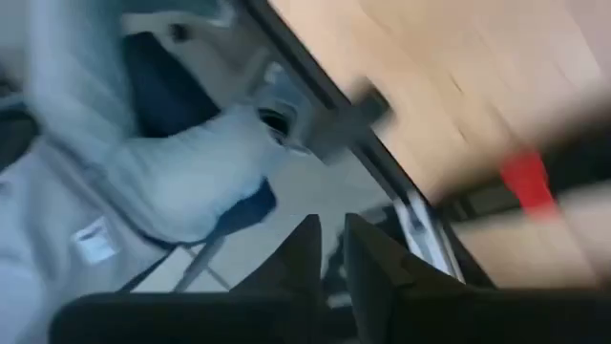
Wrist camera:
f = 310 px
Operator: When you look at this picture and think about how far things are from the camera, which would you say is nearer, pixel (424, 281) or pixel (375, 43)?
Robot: Pixel (424, 281)
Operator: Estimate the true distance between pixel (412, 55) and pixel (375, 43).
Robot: 21 mm
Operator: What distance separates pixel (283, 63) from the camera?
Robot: 192 mm
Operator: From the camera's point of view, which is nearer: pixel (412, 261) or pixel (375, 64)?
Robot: Pixel (412, 261)
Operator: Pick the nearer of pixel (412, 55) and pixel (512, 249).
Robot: Pixel (412, 55)
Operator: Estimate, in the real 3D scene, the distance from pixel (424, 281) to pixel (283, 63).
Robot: 163 mm
